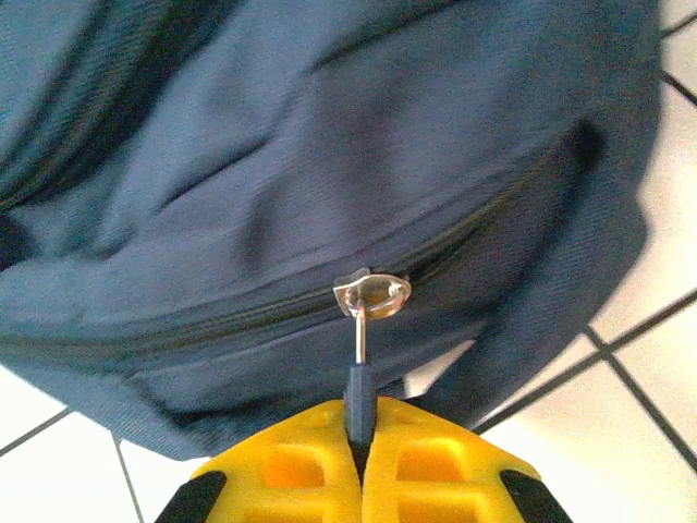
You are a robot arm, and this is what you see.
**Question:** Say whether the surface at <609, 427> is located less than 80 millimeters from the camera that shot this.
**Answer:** no

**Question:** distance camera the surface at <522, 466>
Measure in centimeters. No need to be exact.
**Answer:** 6 centimeters

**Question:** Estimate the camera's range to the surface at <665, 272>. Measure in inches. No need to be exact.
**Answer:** 7 inches

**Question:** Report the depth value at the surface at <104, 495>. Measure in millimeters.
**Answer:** 189 millimeters

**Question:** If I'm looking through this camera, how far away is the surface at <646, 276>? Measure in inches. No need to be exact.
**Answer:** 7 inches

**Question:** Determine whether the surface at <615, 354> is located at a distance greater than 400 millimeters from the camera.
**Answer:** no

